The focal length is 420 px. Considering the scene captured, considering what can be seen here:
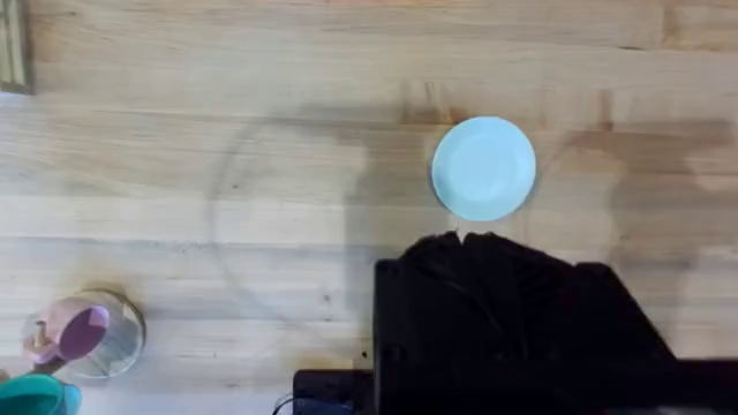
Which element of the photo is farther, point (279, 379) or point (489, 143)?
point (279, 379)

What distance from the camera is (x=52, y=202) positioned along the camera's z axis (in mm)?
451

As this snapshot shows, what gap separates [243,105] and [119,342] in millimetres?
298

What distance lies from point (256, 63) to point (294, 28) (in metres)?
0.054

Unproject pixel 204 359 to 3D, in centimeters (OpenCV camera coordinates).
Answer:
(-18.5, 17.0, 48.3)

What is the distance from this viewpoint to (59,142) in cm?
44.3

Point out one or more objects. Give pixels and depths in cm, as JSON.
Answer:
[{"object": "blue plate", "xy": [483, 168], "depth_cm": 46.3}]

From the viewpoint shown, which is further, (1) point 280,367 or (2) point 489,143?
(1) point 280,367

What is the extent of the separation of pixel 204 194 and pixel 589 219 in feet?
1.424

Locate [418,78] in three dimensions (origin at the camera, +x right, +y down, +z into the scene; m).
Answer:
(0.056, -0.143, 0.451)

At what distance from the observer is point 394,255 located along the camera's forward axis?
1.565 feet

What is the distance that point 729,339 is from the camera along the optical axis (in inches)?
20.18

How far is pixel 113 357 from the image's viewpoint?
47.2 centimetres

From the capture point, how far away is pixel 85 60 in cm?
43.3

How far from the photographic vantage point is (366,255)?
47.6 centimetres

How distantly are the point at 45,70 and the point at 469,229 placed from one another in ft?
1.574

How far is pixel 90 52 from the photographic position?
1.417 ft
